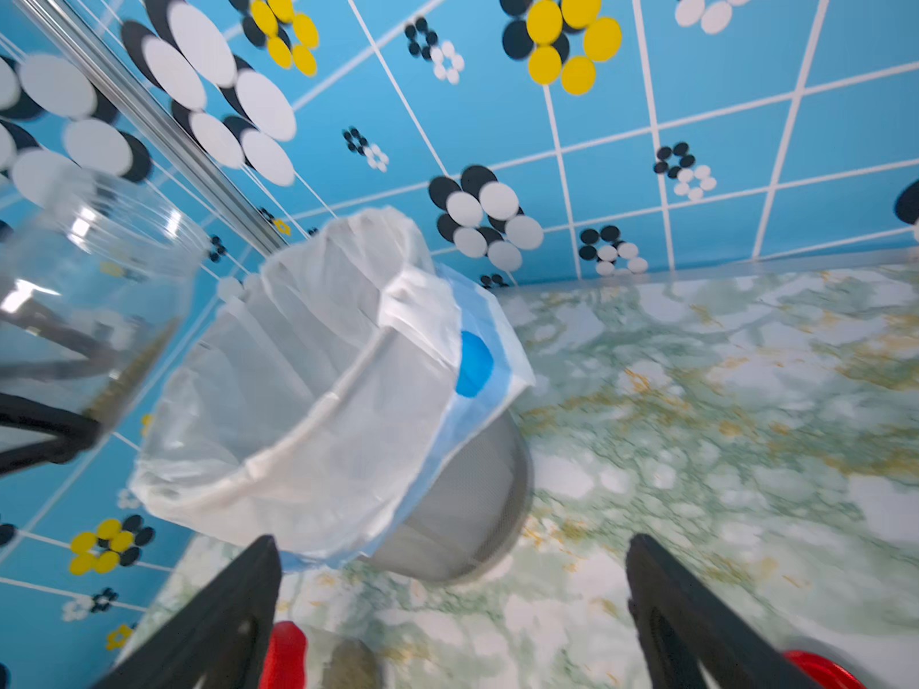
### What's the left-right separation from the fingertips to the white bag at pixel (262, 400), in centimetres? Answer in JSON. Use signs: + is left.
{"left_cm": 17.3}

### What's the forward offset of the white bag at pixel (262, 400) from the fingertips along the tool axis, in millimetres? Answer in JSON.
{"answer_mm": 235}

